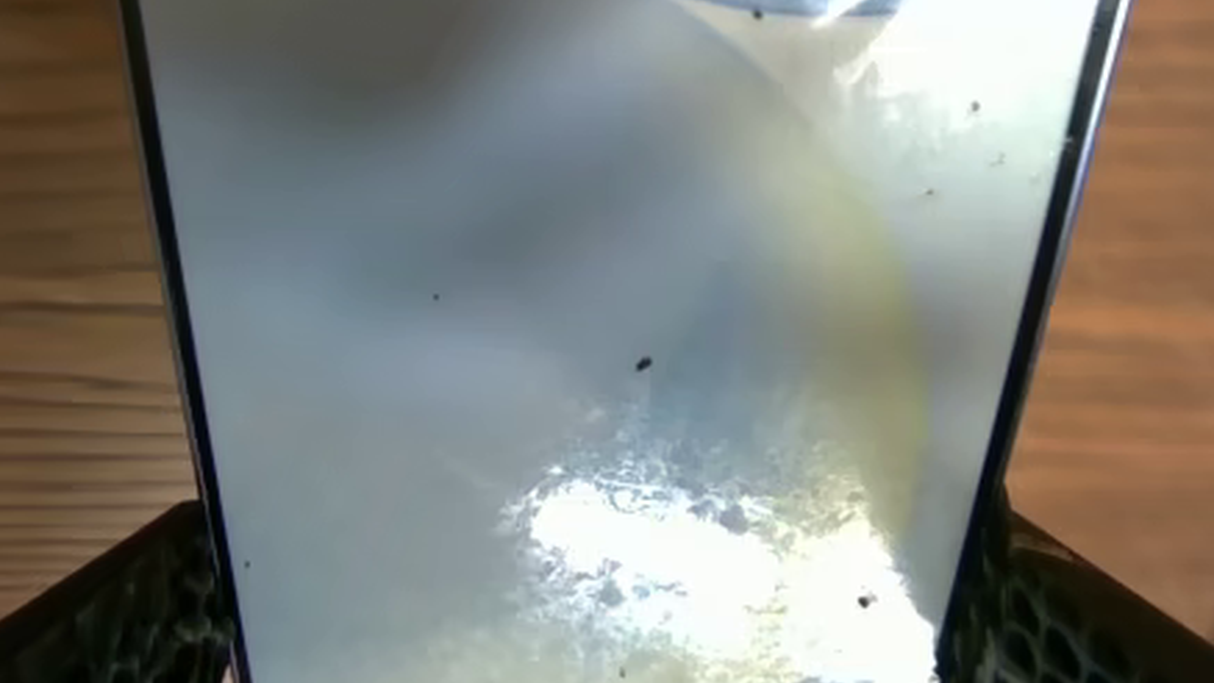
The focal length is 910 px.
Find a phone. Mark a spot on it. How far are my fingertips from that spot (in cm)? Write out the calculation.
Where the fingertips would meet: at (599, 548), depth ≈ 9.5 cm
Phone: at (620, 9), depth ≈ 7.1 cm
Forward = object depth - fingertip depth = 7.1 - 9.5 = -2.4 cm
Right of the fingertips ≈ 0.2 cm
Down from the fingertips ≈ -5.1 cm
Total distance = sqrt(forward^2 + right^2 + down^2) = sqrt((-2.4)^2 + 0.2^2 + (-5.1)^2) = 5.6 cm
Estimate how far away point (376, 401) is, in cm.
8.3
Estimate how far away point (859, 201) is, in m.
0.076
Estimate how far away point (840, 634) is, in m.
0.094
